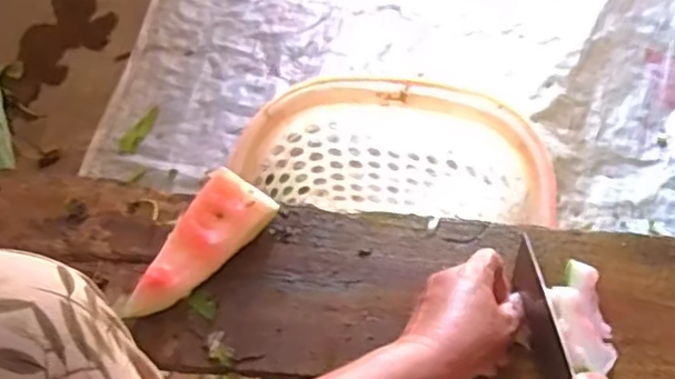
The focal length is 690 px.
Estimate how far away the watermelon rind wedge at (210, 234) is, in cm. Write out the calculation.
Opposite edges: (236, 174), (125, 318)
Real size ~ 14.4 cm
Size in the image = sqrt((236 - 125)**2 + (318 - 174)**2) = 182 px
Depth = focal length * real size / size in the image = 690 * 14.4 / 182 = 54.6 cm
